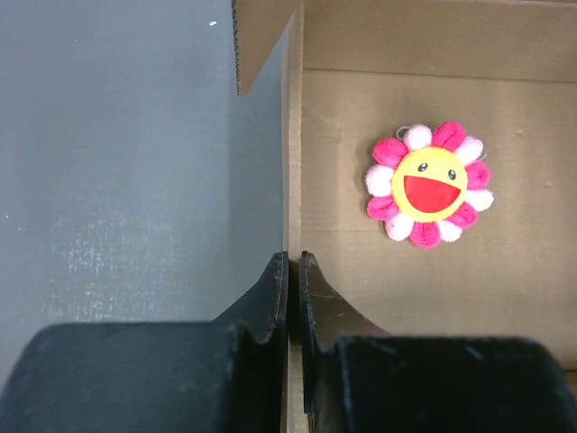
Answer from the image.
<question>Which vertical line of a 3x3 composition grid lies closer to the plush flower at (429, 178): left or right?</question>
<answer>right</answer>
<question>Would the plush flower at (429, 178) have to move leftward in the picture to reach its centre?</question>
<answer>yes</answer>
